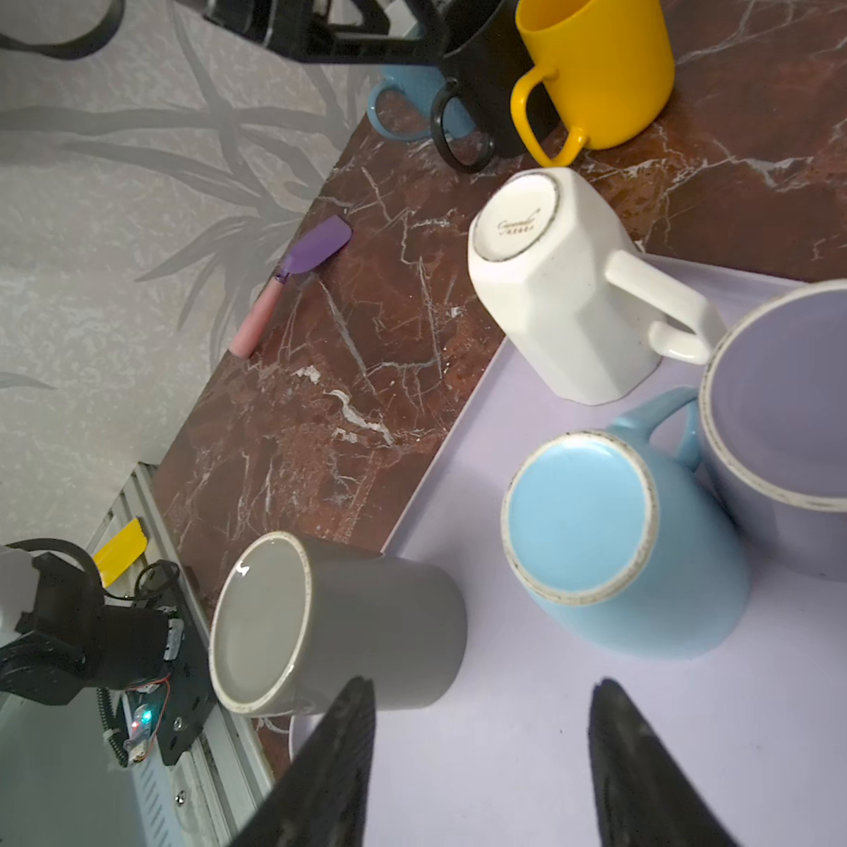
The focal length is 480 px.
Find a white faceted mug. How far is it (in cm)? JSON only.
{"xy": [563, 293], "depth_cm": 21.4}
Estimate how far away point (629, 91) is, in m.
0.318
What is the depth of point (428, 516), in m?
0.336
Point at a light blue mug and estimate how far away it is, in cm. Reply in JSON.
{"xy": [614, 542], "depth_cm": 15.2}
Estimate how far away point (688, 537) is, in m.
0.163
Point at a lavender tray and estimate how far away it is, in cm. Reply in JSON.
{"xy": [768, 733], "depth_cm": 19.3}
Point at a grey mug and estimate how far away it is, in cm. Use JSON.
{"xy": [320, 630], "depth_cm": 20.7}
